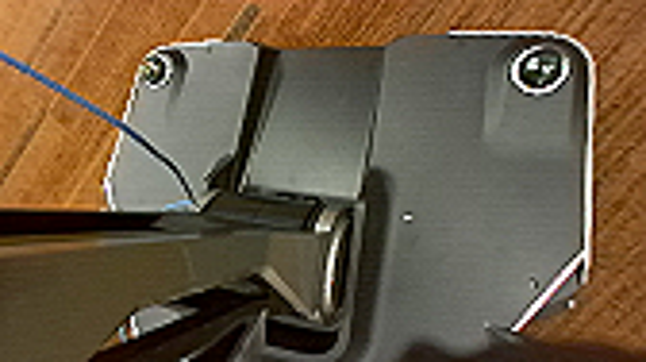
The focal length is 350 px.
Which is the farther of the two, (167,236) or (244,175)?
(244,175)

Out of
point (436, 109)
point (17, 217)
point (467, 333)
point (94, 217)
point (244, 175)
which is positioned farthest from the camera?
point (244, 175)

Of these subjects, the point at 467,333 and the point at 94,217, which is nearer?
the point at 94,217

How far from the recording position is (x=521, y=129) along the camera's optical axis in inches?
15.40

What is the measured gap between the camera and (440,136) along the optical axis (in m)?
0.412

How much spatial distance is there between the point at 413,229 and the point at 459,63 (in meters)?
0.211

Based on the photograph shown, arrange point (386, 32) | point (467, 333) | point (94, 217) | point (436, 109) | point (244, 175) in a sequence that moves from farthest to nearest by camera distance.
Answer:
1. point (386, 32)
2. point (244, 175)
3. point (436, 109)
4. point (467, 333)
5. point (94, 217)

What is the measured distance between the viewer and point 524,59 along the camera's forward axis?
0.393 meters

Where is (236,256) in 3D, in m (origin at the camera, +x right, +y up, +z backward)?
(-0.052, -0.046, -0.210)

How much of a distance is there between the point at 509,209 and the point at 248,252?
29.7 cm

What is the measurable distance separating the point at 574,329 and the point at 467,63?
1.498ft

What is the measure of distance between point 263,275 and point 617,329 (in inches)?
23.20

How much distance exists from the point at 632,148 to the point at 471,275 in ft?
1.110

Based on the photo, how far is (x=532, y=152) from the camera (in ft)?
1.259

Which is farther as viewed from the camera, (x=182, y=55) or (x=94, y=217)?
(x=182, y=55)

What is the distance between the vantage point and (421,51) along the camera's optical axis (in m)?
0.441

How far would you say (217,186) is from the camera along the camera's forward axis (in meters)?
0.482

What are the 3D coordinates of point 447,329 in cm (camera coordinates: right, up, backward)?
(13.4, -15.8, -36.9)

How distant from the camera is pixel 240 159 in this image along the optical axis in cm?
49.4

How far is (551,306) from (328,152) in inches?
12.04

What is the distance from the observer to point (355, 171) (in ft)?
1.484

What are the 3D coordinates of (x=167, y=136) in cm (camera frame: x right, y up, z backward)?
(-23.8, 6.8, -53.4)

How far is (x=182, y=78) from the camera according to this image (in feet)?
1.807
